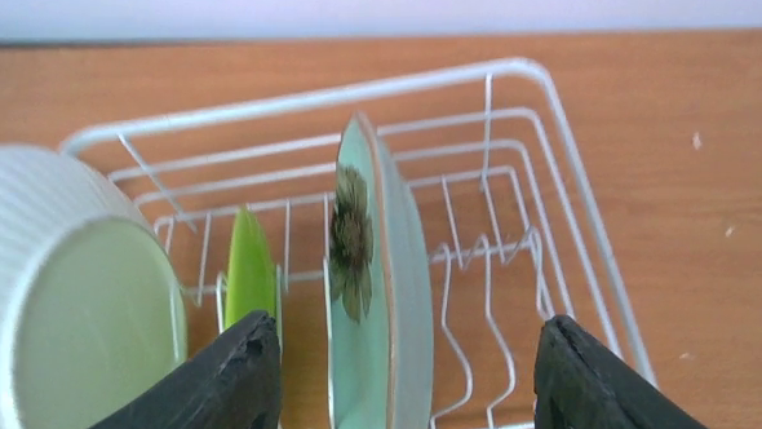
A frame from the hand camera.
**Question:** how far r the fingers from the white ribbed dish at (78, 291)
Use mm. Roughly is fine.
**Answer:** 195

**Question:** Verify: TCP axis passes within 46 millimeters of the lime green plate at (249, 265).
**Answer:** no

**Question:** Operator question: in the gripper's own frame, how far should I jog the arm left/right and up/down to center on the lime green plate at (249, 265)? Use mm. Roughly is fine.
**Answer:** 74 left; 82 down

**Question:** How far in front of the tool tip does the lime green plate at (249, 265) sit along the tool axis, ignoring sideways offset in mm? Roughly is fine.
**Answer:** 117

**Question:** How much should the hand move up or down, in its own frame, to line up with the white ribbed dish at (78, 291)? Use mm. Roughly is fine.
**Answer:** 83 down

